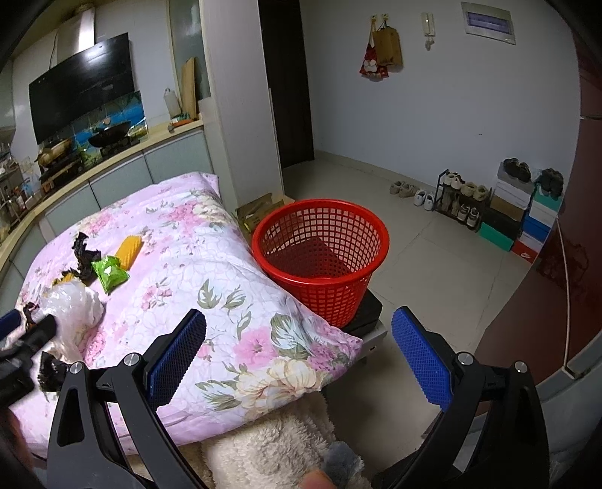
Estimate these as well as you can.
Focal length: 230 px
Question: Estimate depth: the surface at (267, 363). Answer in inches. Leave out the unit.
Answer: 7.2

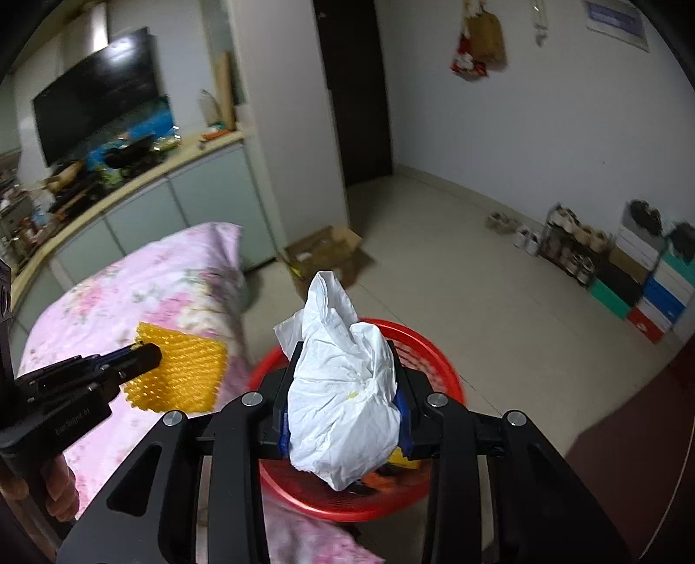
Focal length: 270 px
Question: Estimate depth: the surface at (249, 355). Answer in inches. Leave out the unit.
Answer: 13.2

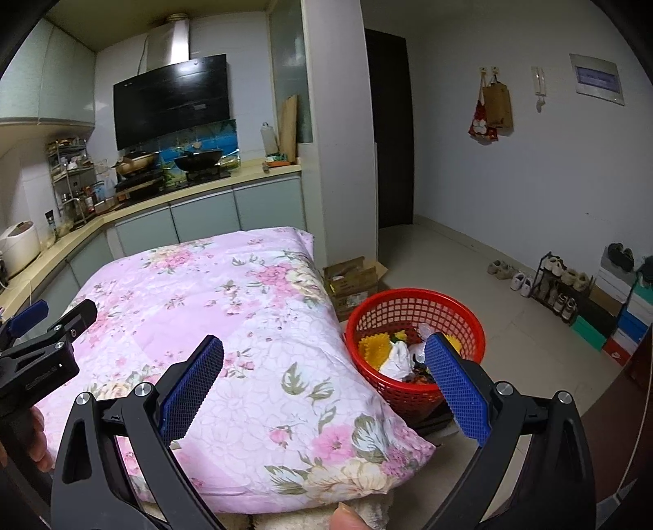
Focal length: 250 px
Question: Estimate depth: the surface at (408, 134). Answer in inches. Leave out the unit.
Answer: 83.6

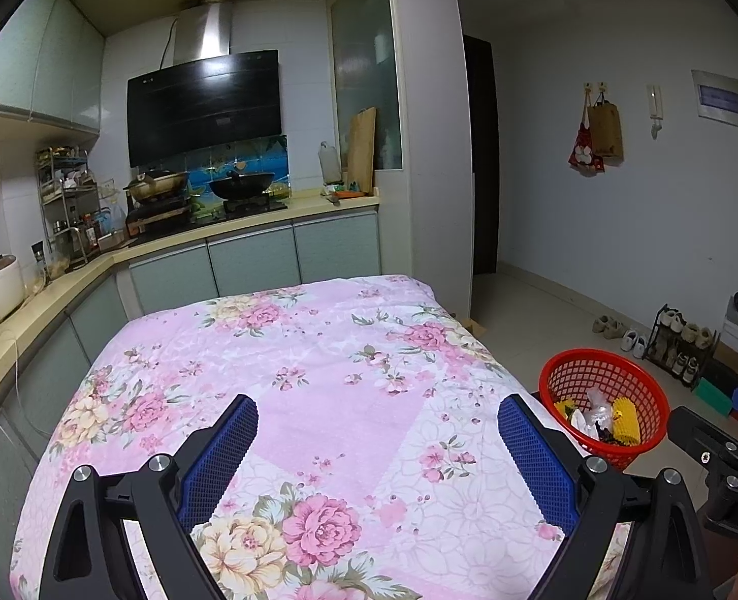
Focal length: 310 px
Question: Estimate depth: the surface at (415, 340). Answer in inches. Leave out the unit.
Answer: 17.1

